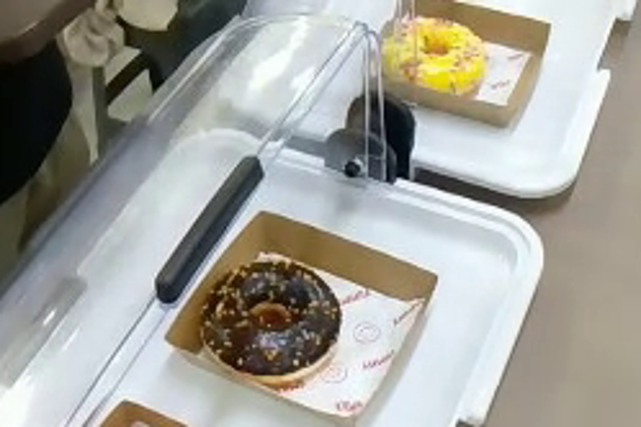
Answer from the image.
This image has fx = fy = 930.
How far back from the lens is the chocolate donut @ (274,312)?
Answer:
0.614 m
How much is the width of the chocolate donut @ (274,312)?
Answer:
0.090 m
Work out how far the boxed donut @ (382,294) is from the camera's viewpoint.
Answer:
0.649 m
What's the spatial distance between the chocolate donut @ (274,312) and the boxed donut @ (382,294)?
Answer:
0.080 m
